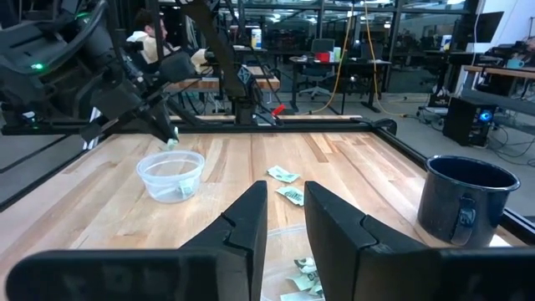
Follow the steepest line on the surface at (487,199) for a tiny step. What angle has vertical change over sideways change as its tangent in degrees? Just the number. 89
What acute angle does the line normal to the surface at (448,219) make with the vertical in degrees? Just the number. 89
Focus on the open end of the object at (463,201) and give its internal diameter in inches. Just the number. 3.5
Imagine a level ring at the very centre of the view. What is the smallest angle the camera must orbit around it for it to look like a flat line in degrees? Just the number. 22
